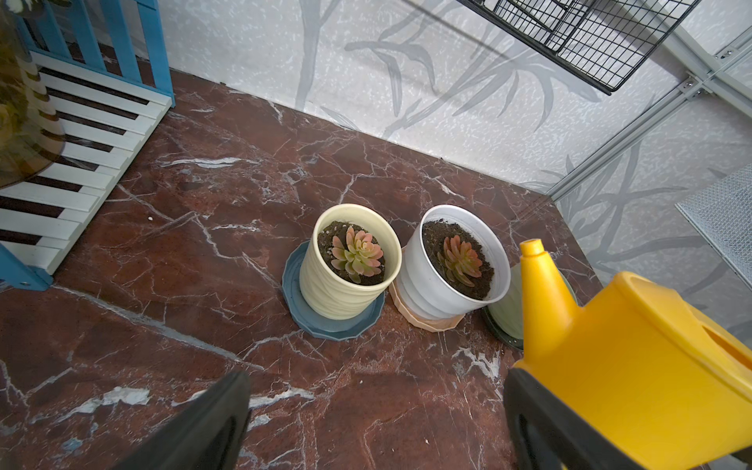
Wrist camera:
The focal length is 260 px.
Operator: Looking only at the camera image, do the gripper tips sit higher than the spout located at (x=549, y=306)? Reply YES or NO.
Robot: NO.
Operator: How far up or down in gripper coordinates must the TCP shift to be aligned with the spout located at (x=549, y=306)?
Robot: The up/down move of the end effector in its own frame that lines it up with the spout located at (x=549, y=306) is 4.9 centimetres down.
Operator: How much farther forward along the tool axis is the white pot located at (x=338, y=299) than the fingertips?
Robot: Around 15.6 centimetres forward.
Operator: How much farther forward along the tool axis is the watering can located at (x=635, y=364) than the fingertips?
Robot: Around 4.1 centimetres forward.
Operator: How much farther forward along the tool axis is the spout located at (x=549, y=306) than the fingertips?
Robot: Around 9.4 centimetres forward.
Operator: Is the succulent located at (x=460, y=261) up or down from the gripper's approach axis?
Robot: For pointing at the succulent located at (x=460, y=261), the required vertical shift in the end effector's frame is down.
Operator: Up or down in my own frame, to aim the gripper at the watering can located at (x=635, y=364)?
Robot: Move down.
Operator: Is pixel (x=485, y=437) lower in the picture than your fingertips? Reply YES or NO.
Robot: YES.
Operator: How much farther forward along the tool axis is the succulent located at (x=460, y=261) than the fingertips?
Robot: Around 22.0 centimetres forward.
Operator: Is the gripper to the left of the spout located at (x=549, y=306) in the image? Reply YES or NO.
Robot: YES.
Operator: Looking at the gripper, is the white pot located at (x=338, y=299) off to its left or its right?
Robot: Looks like left.
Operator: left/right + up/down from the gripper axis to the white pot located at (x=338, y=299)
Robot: Move the gripper 3.8 centimetres left and 9.5 centimetres down.
